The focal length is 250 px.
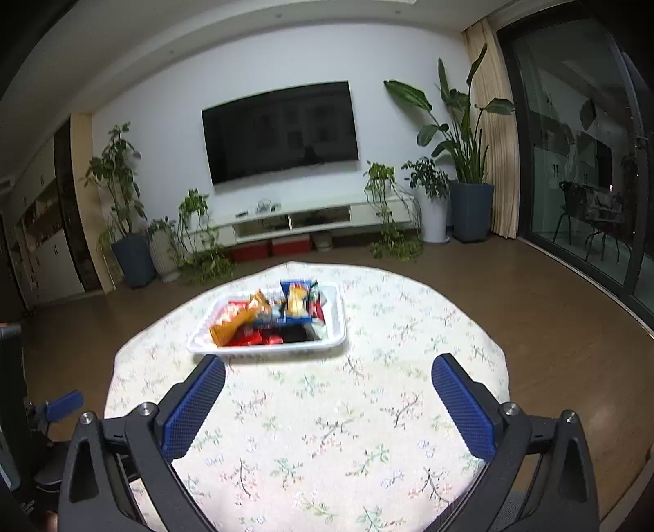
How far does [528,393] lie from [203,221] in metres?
2.528

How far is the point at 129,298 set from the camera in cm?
185.9

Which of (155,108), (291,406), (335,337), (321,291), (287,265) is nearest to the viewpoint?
(291,406)

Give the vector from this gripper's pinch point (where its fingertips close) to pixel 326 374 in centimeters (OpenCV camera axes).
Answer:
(-0.2, 8.9, 20.5)

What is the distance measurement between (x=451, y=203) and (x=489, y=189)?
0.377m

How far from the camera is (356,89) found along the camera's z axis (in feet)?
5.712

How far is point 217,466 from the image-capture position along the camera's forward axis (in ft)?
0.684

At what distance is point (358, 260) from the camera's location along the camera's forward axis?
1898 millimetres

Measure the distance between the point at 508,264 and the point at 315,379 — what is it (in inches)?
74.61

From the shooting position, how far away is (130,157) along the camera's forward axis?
179.2 cm

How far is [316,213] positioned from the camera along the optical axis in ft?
7.014

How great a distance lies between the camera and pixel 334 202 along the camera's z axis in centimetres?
197.0

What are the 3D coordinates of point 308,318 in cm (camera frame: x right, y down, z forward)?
(-2.8, 5.0, 35.9)

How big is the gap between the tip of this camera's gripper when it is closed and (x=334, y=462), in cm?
17.0

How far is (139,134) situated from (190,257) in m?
1.554

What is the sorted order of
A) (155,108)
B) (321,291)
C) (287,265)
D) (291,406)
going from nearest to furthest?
(291,406) < (321,291) < (287,265) < (155,108)

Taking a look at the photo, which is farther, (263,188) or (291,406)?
(263,188)

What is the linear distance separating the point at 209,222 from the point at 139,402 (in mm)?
2034

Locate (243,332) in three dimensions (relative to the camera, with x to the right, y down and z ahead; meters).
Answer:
(-0.137, 0.078, 0.387)

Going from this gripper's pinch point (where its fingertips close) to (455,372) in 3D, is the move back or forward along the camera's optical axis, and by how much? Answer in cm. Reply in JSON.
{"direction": "back", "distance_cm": 4.2}

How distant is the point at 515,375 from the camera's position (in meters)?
0.754

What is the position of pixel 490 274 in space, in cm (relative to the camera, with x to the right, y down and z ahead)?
(113.0, -7.1, 147.7)

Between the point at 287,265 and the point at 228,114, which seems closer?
the point at 287,265

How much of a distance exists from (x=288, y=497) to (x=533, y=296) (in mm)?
1658

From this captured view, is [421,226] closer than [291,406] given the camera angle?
No

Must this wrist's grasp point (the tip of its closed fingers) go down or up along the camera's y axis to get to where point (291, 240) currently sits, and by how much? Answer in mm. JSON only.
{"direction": "up", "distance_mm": 417}

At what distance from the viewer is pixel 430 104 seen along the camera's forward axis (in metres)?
1.611
